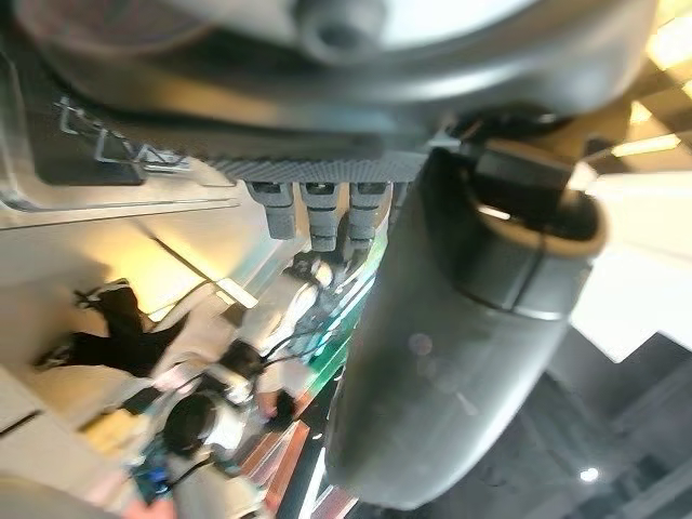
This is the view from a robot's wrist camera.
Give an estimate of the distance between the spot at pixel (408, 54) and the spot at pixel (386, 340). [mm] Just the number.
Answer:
46
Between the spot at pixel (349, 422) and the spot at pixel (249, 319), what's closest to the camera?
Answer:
spot at pixel (349, 422)
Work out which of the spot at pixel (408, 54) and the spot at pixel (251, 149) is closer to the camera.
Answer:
spot at pixel (408, 54)
